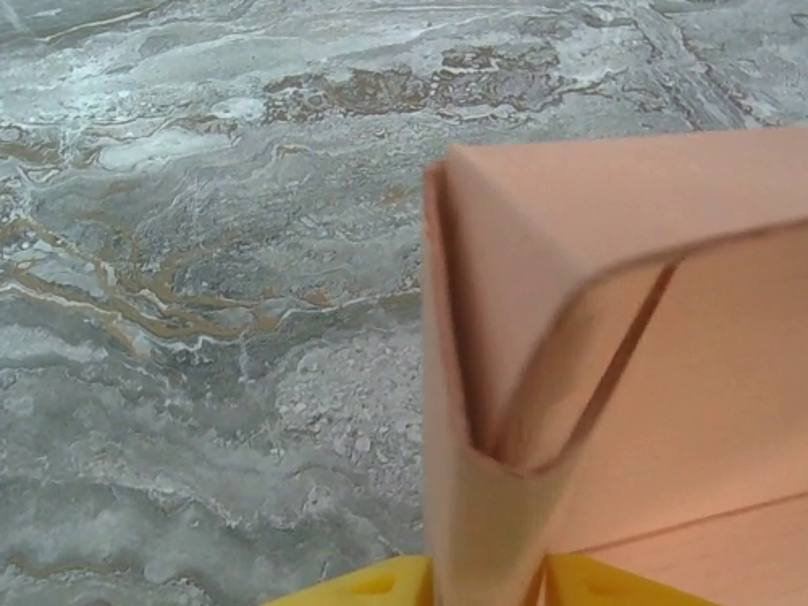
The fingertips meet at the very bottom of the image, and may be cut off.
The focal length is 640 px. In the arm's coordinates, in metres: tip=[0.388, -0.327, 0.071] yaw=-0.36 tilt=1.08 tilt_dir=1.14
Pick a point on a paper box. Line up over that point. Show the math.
Paper box: at (707, 346)
Going straight down, the gripper lands at: (488, 590)
Gap right in the picture ≈ 0.031 m
Gap up in the picture ≈ 0.032 m
Picture right, in the arm's axes = (cos(yaw), sin(yaw)) = (cos(-0.36), sin(-0.36)) = (0.936, -0.352)
Picture up, in the arm's axes = (-sin(yaw), cos(yaw)) = (0.352, 0.936)
Move = gap right × picture right + gap up × picture up = 0.031 × (0.936, -0.352) + 0.032 × (0.352, 0.936) = (0.040, 0.019) m
Goal = tip + move = (0.388, -0.327) + (0.040, 0.019) = (0.428, -0.308) m
Distance to move = √(0.040² + 0.019²) = 0.044 m
Lined up already (within 0.02 m)? 0.044 ≥ 0.02, so no
